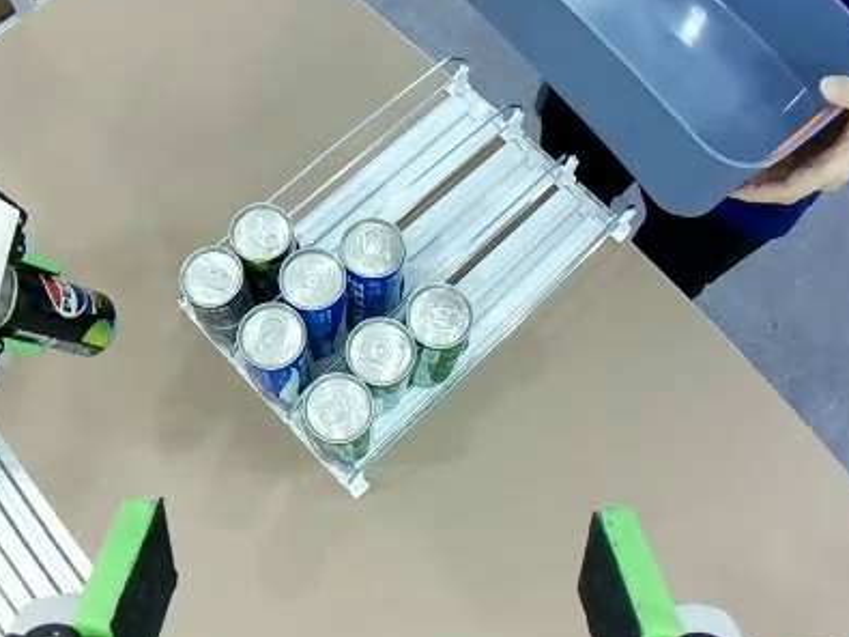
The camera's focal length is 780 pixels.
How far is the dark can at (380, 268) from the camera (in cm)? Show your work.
True size ≈ 4.1 cm
Edge pixels: (349, 273), (402, 266)
Size in pixels = √((402 - 349)² + (273 - 266)²) = 53 px
Depth = focal length × true size / size in pixels = 780 × 4.1 / 53 = 60.3 cm
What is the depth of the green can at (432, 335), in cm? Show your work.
True size ≈ 4.0 cm
Edge pixels: (413, 335), (467, 335)
Size in pixels = 467 - 413 = 54 px
Depth = focal length × true size / size in pixels = 780 × 4.0 / 54 = 57.8 cm
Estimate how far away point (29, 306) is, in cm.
49.9
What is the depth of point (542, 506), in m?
0.67
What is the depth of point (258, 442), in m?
0.69
